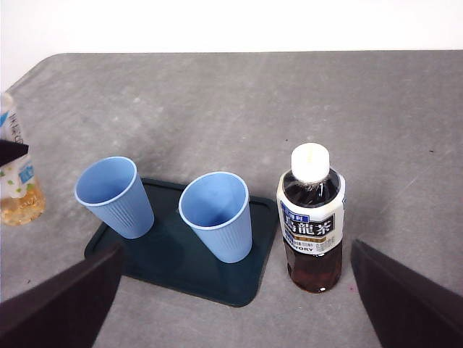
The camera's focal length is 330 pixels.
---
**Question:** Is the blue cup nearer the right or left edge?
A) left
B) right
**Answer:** A) left

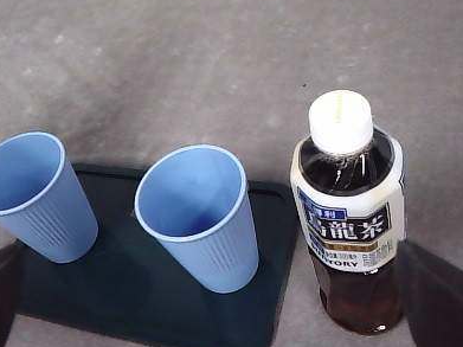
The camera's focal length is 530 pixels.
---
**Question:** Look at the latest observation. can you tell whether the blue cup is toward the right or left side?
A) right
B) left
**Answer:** B) left

